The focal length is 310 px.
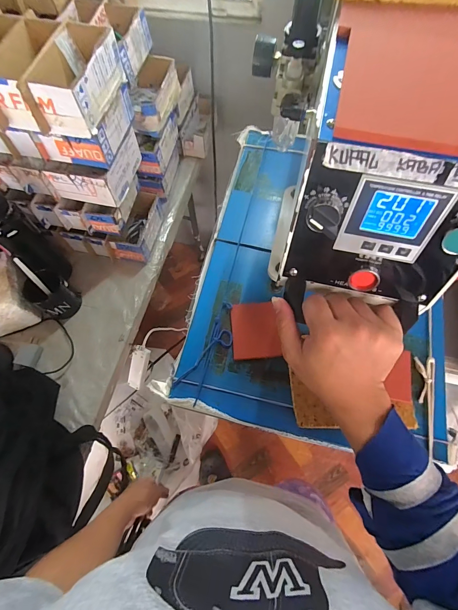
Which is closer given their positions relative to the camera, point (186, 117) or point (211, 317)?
point (211, 317)

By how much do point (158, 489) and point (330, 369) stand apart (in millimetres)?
530

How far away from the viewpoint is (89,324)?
728mm

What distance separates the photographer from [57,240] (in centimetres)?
76.7

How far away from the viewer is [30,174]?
2.015 feet

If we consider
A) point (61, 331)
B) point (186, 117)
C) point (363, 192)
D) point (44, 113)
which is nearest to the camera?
point (363, 192)

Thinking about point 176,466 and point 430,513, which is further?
point 176,466

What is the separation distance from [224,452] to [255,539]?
42.86 inches

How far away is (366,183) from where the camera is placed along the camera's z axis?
23.3 cm

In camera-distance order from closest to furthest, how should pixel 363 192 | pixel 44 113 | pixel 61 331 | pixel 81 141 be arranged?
pixel 363 192 < pixel 44 113 < pixel 81 141 < pixel 61 331

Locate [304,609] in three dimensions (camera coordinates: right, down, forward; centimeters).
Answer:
(4.9, 19.6, 19.9)

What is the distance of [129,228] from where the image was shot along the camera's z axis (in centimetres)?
81.9

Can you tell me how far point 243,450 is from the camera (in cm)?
131.1

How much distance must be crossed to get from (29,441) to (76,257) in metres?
0.46

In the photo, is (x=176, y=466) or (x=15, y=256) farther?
(x=176, y=466)

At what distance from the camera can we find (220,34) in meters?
0.78

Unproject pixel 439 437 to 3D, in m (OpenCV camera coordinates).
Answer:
(0.301, 0.190, 0.442)

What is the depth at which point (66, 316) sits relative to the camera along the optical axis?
28.70 inches

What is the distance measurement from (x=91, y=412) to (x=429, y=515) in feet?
1.96

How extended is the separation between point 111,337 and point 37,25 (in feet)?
1.89

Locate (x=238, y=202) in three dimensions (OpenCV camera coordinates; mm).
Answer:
(19, -204, 617)

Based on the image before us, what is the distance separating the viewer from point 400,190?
0.23 meters

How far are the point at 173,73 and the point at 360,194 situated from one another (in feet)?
2.27
